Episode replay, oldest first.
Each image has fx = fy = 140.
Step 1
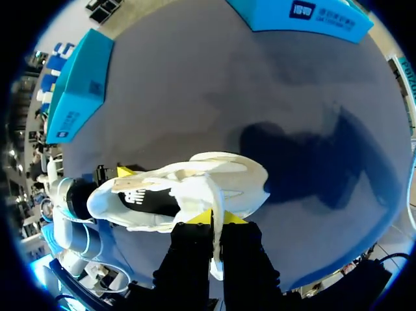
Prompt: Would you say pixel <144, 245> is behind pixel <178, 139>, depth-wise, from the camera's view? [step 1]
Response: yep

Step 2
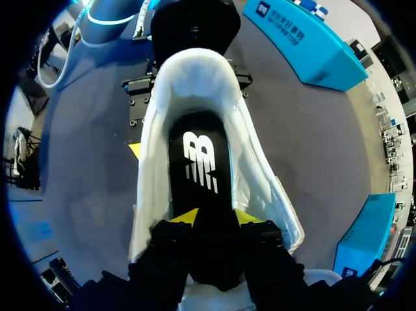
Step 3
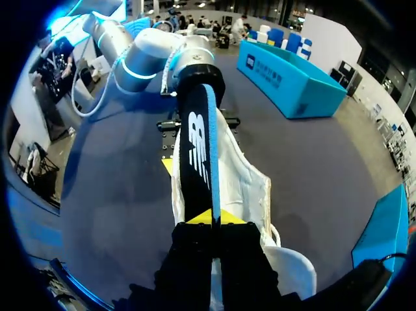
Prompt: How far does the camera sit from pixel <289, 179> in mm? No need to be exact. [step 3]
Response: 237

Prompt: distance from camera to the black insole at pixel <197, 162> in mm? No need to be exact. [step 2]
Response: 125

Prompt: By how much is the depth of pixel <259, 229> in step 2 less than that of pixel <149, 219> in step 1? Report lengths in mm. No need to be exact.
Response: 119

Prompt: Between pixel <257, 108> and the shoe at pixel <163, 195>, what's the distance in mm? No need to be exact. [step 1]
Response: 199

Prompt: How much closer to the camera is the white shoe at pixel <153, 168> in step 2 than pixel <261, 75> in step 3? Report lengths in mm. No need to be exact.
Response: 294

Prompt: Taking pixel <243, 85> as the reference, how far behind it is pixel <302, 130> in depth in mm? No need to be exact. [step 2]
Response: 79

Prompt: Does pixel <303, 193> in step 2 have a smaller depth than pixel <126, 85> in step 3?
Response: yep

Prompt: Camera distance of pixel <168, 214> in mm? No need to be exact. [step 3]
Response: 189

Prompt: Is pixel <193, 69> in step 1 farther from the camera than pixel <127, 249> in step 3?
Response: yep

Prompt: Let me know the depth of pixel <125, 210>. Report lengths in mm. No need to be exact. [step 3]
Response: 180

